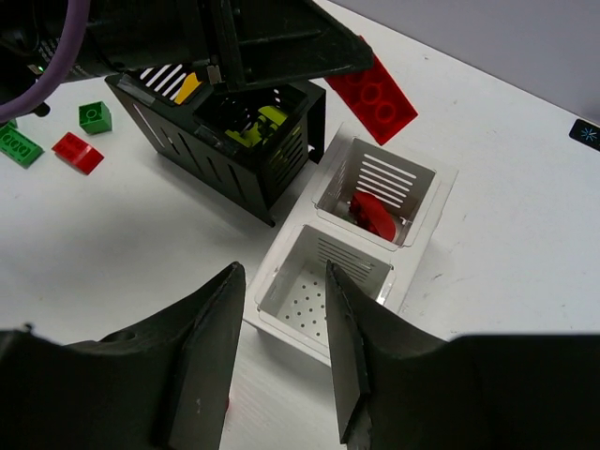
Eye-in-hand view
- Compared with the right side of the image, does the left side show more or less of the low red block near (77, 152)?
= more
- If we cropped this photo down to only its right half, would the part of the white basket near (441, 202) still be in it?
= yes
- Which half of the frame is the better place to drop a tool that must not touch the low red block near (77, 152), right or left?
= right
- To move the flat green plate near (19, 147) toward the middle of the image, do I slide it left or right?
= right
